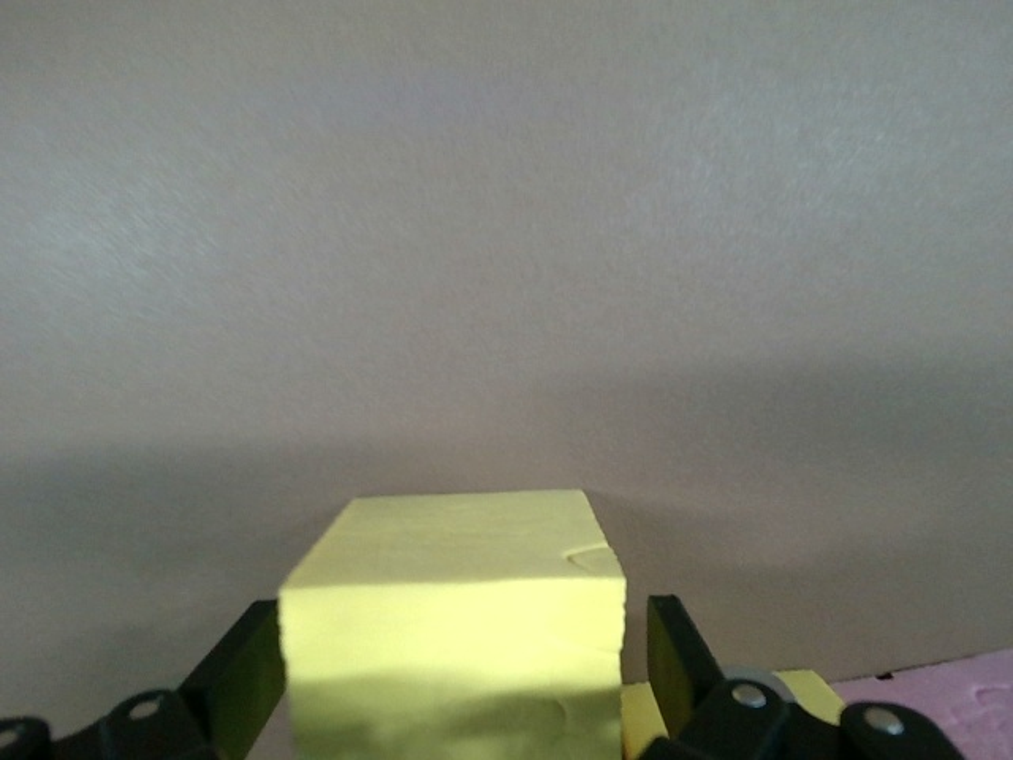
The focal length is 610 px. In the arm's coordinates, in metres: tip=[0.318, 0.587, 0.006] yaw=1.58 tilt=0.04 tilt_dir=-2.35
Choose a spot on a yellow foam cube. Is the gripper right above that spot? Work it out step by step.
Yellow foam cube: pixel (453, 627)
Spot straight below the gripper: (469, 605)
Error right in the picture: about 0.002 m
Error up in the picture: about 0.020 m (measured in the arm's xy plane; from this camera angle, the point appears below the landing spot)
Picture right, in the arm's axes = (cos(yaw), sin(yaw)) = (cos(1.58), sin(1.58)) = (-0.009, 1.000)
Picture up, in the arm's axes = (-sin(yaw), cos(yaw)) = (-1.000, -0.009)
Move = error right * picture right + error up * picture up = 0.002 * (-0.009, 1.000) + 0.020 * (-1.000, -0.009) = (-0.020, 0.002) m
New position = tip + move = (0.318, 0.587) + (-0.020, 0.002) = (0.298, 0.589) m
Distance to move = sqrt((-0.020)^2 + 0.002^2) = 0.02010 m
Lined up (within 0.02 m)? 0.02010 >= 0.02, so no
